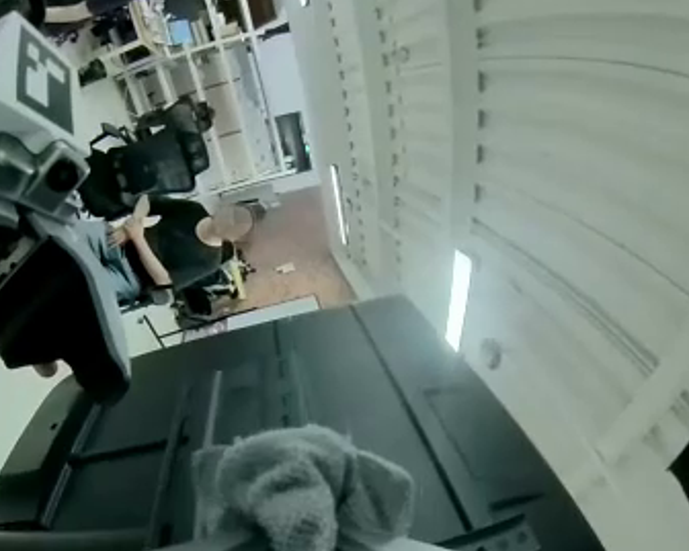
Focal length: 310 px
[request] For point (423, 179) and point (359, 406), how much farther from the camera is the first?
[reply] Approximately 2.75 metres.
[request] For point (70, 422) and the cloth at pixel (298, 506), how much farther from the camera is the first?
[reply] Approximately 0.24 metres.
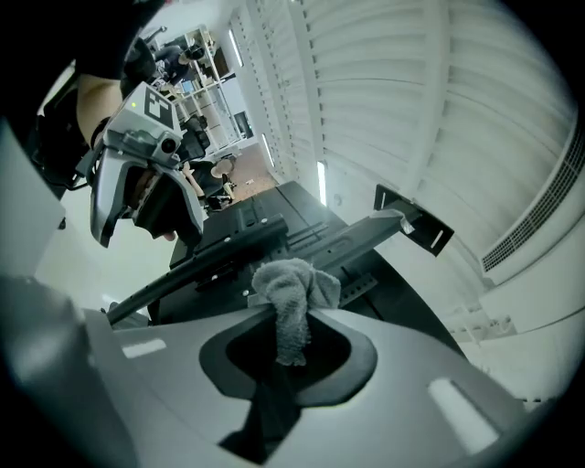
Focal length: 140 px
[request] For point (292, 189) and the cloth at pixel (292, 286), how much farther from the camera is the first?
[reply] Approximately 0.60 metres.
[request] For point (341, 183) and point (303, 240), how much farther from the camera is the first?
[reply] Approximately 1.96 metres.
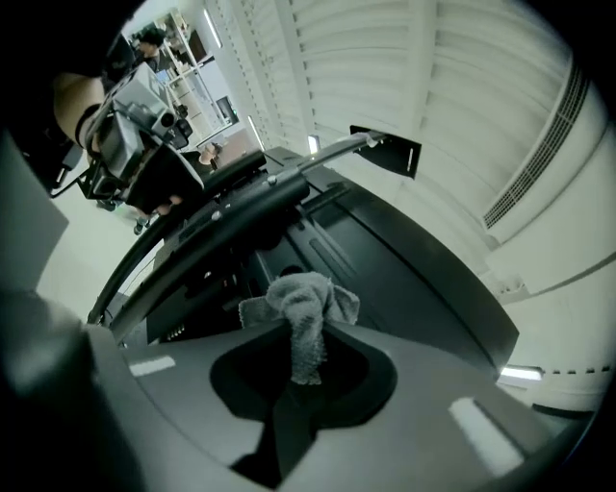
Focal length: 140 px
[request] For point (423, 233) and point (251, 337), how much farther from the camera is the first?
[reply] Approximately 0.20 metres.
